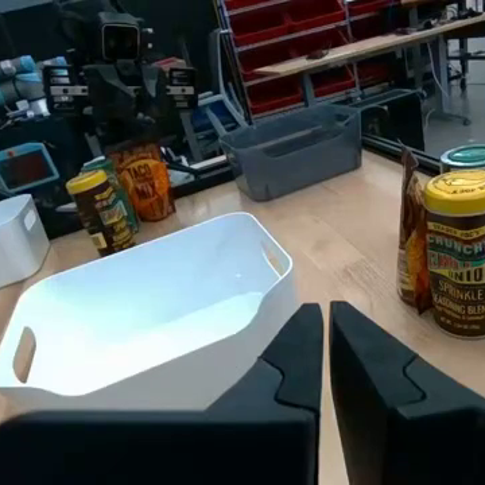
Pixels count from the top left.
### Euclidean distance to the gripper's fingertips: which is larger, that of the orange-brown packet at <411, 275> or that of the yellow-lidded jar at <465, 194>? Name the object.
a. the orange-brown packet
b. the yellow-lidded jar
a

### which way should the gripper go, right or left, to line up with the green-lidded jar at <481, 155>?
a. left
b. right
b

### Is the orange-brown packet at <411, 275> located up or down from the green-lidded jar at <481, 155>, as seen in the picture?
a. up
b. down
b

